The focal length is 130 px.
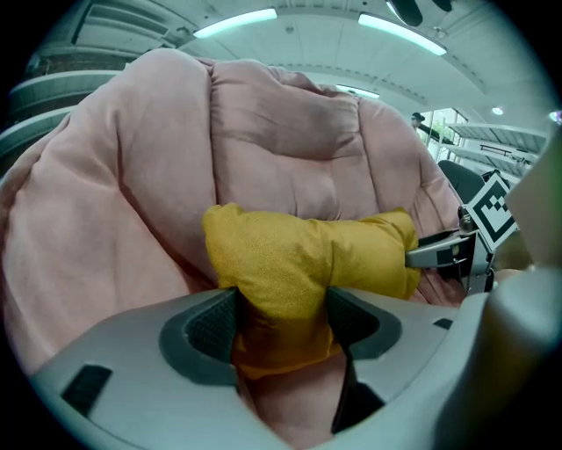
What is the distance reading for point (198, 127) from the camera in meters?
0.13

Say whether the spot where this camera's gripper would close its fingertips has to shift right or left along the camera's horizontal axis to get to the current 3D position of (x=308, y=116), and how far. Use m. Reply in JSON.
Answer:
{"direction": "right", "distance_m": 0.040}

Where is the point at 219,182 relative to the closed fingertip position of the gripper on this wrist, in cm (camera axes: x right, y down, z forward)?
(-9.4, -10.8, 6.1)

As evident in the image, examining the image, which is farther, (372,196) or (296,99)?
(372,196)

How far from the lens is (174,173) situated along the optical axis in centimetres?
9.9

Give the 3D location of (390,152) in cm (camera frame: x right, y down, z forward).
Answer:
(25.7, -16.5, 24.2)

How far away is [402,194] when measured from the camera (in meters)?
0.24

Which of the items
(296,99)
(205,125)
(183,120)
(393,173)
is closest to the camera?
(183,120)

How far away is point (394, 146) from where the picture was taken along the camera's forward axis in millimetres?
235

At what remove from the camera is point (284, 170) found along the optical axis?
0.21 meters

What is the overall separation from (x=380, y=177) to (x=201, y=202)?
1.177ft

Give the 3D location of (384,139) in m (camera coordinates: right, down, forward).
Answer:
(0.253, -0.205, 0.249)

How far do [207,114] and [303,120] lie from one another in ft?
0.52

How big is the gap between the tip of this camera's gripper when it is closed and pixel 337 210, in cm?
19.2

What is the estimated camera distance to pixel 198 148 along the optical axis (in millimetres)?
129

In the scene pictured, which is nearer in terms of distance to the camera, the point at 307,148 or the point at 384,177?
the point at 307,148

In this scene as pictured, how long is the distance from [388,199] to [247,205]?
0.31 meters

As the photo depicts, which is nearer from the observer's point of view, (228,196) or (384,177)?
(228,196)

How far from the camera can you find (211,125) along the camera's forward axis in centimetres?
16.2

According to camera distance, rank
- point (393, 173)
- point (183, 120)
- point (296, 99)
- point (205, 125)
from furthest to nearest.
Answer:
point (393, 173)
point (296, 99)
point (205, 125)
point (183, 120)

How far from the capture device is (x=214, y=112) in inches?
6.23

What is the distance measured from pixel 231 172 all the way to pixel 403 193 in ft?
1.16

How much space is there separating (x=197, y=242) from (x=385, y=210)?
1.184 feet

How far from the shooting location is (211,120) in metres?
0.16

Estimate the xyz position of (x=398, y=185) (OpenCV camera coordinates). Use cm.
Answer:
(26.5, -8.4, 24.1)
